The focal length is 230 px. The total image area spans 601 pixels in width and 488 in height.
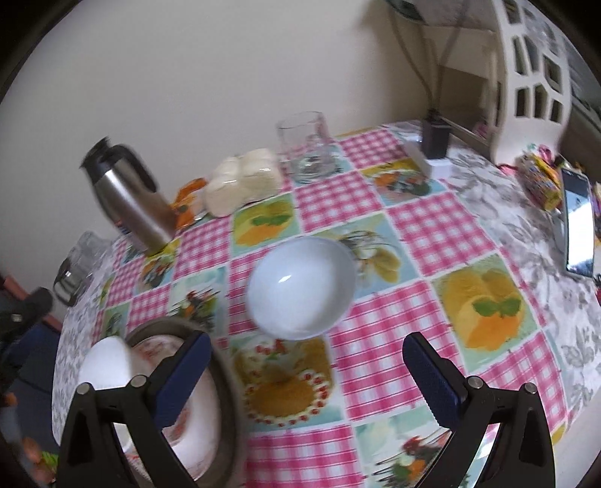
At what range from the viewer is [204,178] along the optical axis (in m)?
0.536

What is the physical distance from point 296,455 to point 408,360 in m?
0.169

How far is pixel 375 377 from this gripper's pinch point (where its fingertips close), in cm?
12.2

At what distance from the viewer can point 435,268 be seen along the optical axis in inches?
9.58

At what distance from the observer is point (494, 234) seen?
24.0 cm

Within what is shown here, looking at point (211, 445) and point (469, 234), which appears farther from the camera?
point (469, 234)

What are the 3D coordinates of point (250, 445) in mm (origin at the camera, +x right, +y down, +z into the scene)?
(-57, 191, 184)

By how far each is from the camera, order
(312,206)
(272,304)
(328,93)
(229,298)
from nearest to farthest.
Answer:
1. (272,304)
2. (229,298)
3. (312,206)
4. (328,93)

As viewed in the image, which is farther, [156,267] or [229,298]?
[156,267]

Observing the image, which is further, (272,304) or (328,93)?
(328,93)

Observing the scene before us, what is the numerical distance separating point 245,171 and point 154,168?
1.068ft

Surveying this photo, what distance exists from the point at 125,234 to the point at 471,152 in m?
0.751

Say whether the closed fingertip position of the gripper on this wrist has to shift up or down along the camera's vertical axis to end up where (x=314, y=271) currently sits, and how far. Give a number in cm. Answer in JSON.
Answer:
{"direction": "up", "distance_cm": 2.8}

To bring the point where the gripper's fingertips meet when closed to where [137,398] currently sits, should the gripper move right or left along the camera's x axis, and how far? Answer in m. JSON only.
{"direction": "left", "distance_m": 0.058}

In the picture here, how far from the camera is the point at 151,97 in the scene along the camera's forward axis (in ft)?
1.114

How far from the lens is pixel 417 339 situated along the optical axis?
0.094 m

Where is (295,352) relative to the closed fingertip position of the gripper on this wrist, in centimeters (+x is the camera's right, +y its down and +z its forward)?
(-1.2, 5.8, 10.8)

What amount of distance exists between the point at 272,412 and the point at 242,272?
7.67 inches

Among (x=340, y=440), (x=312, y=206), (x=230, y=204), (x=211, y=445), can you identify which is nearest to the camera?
(x=211, y=445)

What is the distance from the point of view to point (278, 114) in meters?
0.458

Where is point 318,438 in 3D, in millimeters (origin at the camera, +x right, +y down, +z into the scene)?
(13, 167, 177)

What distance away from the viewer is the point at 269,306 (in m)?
0.246

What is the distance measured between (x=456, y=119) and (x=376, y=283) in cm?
61.5

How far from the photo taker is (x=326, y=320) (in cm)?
23.1

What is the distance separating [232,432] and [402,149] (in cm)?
52.0

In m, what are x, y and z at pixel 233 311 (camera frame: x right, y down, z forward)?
(-0.093, 0.061, 0.290)

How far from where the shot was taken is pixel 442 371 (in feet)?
0.231
